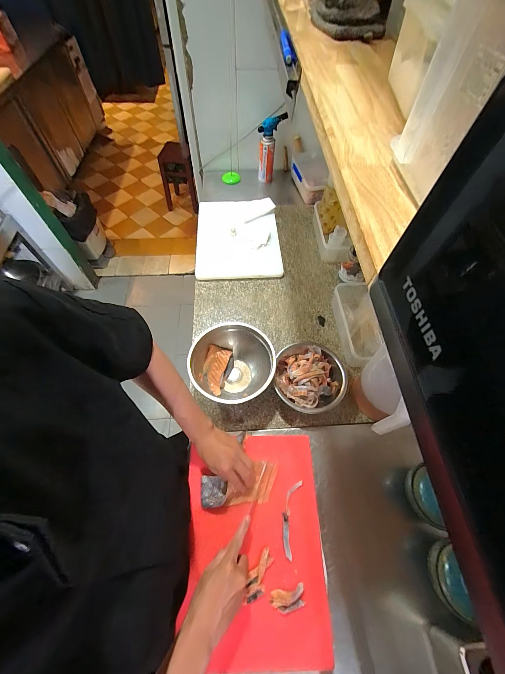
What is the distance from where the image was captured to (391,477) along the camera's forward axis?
0.664 metres

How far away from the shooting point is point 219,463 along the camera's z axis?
532 mm

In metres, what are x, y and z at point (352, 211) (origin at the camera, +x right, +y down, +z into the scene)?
(0.092, -0.115, 0.243)

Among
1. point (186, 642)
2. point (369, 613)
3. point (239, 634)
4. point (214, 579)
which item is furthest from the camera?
point (369, 613)

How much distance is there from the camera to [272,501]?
56.9 cm

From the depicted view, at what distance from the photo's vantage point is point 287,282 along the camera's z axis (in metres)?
0.918

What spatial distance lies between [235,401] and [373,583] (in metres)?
0.528

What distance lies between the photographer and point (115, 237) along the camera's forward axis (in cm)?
251.6

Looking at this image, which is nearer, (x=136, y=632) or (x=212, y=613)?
(x=136, y=632)

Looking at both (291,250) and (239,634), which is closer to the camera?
(239,634)

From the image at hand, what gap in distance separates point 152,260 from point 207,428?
6.788 ft

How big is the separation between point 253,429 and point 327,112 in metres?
0.777

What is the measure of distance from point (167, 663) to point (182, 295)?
2035 mm

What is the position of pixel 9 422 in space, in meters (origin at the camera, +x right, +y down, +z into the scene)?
(-0.193, 0.068, 0.210)

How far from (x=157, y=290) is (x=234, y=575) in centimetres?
211.1

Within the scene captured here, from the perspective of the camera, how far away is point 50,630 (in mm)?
207

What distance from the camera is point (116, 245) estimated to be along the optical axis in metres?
2.548

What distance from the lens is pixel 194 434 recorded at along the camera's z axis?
558mm

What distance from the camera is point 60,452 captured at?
0.804ft

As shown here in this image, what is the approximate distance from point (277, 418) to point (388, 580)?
0.429m

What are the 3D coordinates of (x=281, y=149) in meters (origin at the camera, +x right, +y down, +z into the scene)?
(0.133, -0.850, 1.203)

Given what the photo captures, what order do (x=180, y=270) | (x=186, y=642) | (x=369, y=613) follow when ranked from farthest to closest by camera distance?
(x=180, y=270), (x=369, y=613), (x=186, y=642)

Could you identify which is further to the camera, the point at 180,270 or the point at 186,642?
the point at 180,270
